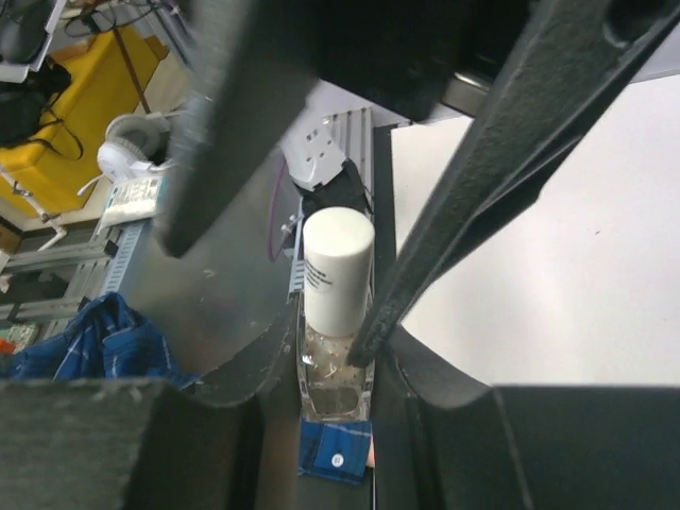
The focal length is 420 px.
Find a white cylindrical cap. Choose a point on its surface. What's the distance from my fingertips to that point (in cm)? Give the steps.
Where the fingertips would meet: pixel (337, 309), depth ≈ 14.9 cm
White cylindrical cap: pixel (338, 236), depth ≈ 9.1 cm
Ahead = object depth − fingertip depth = 9.1 − 14.9 = -5.8 cm
Right of the fingertips ≈ 0.1 cm
Down from the fingertips ≈ -2.3 cm
Distance = √(ahead² + right² + down²) = √((-5.8)² + 0.1² + (-2.3)²) = 6.2 cm
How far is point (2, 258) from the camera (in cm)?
81.8
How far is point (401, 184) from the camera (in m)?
0.69
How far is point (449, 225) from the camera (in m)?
0.08
